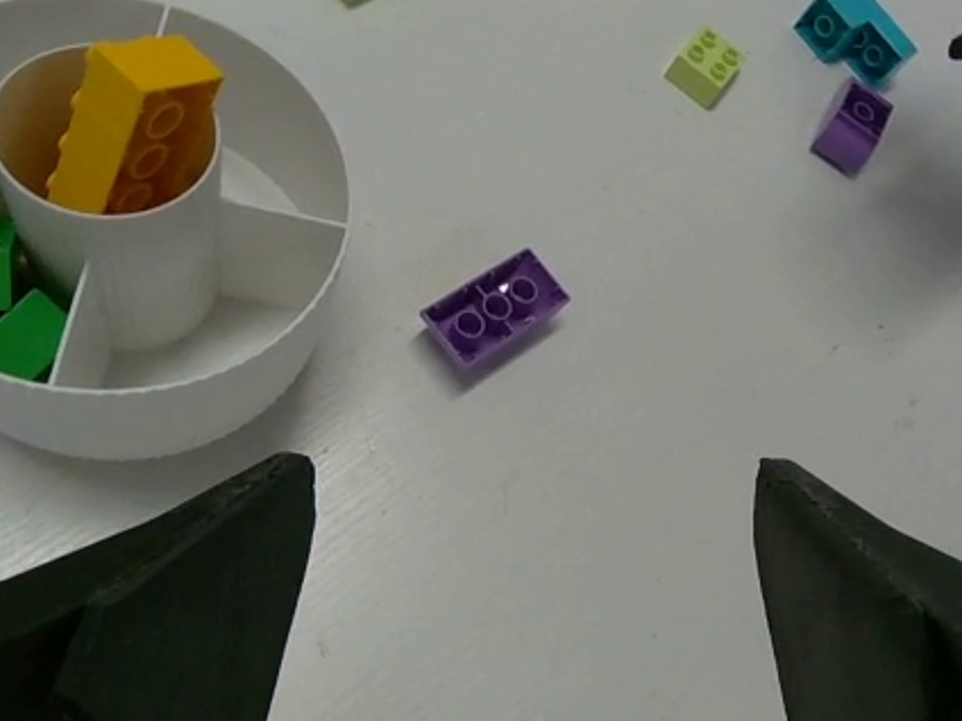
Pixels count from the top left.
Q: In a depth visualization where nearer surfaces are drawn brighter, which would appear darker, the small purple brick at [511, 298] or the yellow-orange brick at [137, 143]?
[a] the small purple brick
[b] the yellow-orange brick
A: a
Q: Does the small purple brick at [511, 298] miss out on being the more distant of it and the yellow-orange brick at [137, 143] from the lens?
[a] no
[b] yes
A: a
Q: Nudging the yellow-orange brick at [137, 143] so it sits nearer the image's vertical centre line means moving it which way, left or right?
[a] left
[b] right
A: b
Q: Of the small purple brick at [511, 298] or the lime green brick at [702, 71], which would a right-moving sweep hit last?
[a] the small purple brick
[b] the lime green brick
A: b
